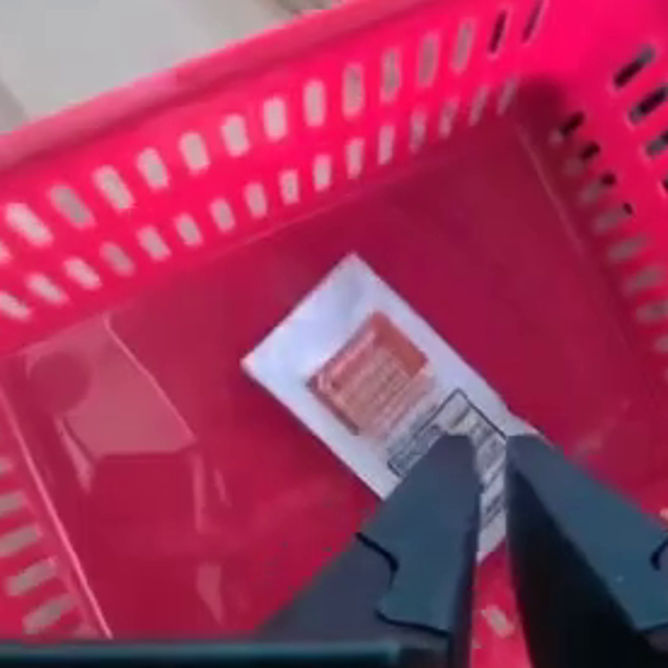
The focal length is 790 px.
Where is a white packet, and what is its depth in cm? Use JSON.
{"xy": [356, 366], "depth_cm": 15.5}
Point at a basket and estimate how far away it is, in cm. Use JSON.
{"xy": [18, 463], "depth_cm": 14.6}
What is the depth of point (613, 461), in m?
0.165
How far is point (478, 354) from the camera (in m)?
0.162
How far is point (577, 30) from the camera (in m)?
0.143
